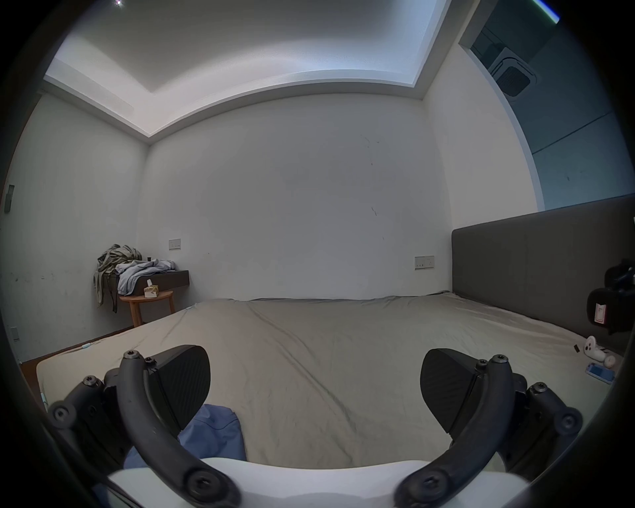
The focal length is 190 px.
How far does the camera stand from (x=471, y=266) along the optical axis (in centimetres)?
100.5

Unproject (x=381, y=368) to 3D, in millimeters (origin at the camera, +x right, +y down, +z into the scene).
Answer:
(194, 345, 483)

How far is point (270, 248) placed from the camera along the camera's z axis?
140.0 cm

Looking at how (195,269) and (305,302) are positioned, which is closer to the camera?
(305,302)

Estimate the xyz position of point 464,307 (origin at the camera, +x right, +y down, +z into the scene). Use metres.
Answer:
(0.869, 0.312, 0.870)

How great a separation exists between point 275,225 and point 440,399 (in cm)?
142.4

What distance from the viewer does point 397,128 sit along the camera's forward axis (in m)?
1.313

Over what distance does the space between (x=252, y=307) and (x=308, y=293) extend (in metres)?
0.420

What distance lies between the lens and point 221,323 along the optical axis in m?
0.869

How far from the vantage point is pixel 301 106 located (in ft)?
4.530

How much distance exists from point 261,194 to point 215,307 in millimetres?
925

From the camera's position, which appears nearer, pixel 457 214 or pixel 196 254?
pixel 457 214

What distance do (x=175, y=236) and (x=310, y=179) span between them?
4.481ft

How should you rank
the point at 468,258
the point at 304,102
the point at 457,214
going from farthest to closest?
the point at 304,102, the point at 457,214, the point at 468,258

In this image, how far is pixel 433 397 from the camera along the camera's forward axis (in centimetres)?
6.1

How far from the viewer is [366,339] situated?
2.276 ft

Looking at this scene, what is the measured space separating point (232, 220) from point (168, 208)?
2.761ft

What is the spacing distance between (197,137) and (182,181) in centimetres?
51.4

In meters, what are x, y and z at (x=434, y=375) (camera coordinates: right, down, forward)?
(0.056, 0.058, 0.067)

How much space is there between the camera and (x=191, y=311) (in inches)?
41.00

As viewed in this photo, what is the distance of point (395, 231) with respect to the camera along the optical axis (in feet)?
4.352

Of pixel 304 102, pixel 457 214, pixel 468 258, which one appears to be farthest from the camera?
pixel 304 102

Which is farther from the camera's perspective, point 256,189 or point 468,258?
point 256,189
